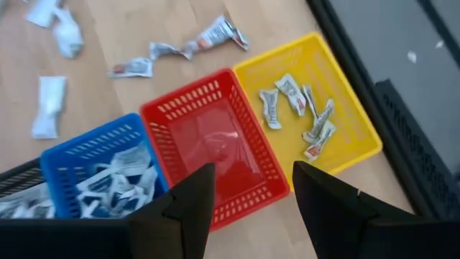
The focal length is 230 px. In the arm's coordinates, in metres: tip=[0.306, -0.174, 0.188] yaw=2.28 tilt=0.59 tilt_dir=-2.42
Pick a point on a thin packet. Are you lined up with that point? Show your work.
Thin packet: pixel (286, 85)
Where the gripper would land: (241, 180)
Gap right in the picture: about 0.061 m
Gap up in the picture: about 0.123 m
Picture right, in the arm's axes = (cos(yaw), sin(yaw)) = (cos(2.28), sin(2.28)) = (-0.651, 0.759)
Picture up, in the arm's axes = (-sin(yaw), cos(yaw)) = (-0.759, -0.651)
Move = gap right * picture right + gap up * picture up = 0.061 * (-0.651, 0.759) + 0.123 * (-0.759, -0.651) = (-0.133, -0.034) m
Target = tip + move = (0.306, -0.174) + (-0.133, -0.034) = (0.173, -0.208) m
Distance to move = sqrt((-0.133)^2 + (-0.034)^2) = 0.137 m
Lined up (within 0.02 m)? 0.137 >= 0.02, so no
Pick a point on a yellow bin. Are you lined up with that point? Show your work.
Yellow bin: pixel (302, 58)
Where the gripper would land: (241, 180)
Gap right in the picture: about 0.079 m
Gap up in the picture: about 0.152 m
Picture right, in the arm's axes = (cos(yaw), sin(yaw)) = (cos(2.28), sin(2.28)) = (-0.651, 0.759)
Picture up, in the arm's axes = (-sin(yaw), cos(yaw)) = (-0.759, -0.651)
Move = gap right * picture right + gap up * picture up = 0.079 * (-0.651, 0.759) + 0.152 * (-0.759, -0.651) = (-0.167, -0.039) m
Target = tip + move = (0.306, -0.174) + (-0.167, -0.039) = (0.139, -0.213) m
Distance to move = sqrt((-0.167)^2 + (-0.039)^2) = 0.171 m
Lined up (within 0.02 m)? 0.171 >= 0.02, so no
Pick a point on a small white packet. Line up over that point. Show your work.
Small white packet: pixel (52, 92)
Where the gripper would land: (241, 180)
Gap right in the picture: about -0.254 m
Gap up in the picture: about 0.115 m
Picture right, in the arm's axes = (cos(yaw), sin(yaw)) = (cos(2.28), sin(2.28)) = (-0.651, 0.759)
Picture up, in the arm's axes = (-sin(yaw), cos(yaw)) = (-0.759, -0.651)
Move = gap right * picture right + gap up * picture up = -0.254 * (-0.651, 0.759) + 0.115 * (-0.759, -0.651) = (0.078, -0.268) m
Target = tip + move = (0.306, -0.174) + (0.078, -0.268) = (0.384, -0.442) m
Distance to move = sqrt(0.078^2 + (-0.268)^2) = 0.279 m
Lined up already (within 0.02 m)? 0.279 >= 0.02, so no
